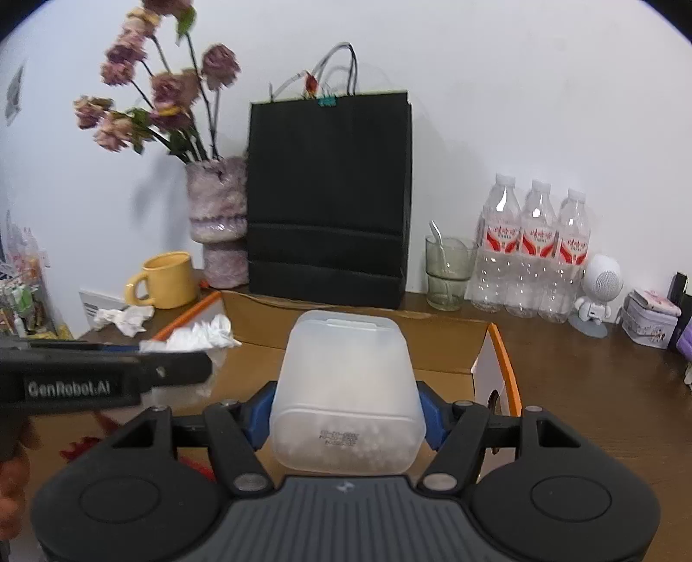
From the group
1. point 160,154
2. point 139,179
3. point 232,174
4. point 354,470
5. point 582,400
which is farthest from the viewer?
point 139,179

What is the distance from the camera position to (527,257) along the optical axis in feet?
1.459

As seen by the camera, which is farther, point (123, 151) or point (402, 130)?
point (123, 151)

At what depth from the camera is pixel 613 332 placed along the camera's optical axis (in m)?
0.442

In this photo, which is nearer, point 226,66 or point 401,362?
point 401,362

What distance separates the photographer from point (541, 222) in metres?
0.422

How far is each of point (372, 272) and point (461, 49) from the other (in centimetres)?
41.1

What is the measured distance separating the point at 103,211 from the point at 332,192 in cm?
81.4

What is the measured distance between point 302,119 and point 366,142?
0.353ft

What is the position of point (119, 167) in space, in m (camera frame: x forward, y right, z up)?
(0.667, -0.640, 0.405)

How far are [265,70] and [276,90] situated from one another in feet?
0.174

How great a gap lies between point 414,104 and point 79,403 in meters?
0.558

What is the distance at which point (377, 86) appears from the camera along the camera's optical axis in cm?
44.3

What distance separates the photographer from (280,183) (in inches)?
17.90

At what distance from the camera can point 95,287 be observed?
2.994 feet

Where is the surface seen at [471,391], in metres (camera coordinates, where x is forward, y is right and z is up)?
(0.329, 0.137, -0.088)

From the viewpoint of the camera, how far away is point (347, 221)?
1.469 ft

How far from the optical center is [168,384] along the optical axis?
116mm

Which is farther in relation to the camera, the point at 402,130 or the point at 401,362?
the point at 402,130

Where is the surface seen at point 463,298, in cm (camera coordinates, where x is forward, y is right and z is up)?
(51.1, 19.3, 2.0)

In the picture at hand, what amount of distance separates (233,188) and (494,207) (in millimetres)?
427

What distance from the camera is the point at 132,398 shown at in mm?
98

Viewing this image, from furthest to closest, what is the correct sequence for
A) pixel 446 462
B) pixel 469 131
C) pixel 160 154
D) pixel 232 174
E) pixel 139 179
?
1. pixel 139 179
2. pixel 160 154
3. pixel 232 174
4. pixel 469 131
5. pixel 446 462
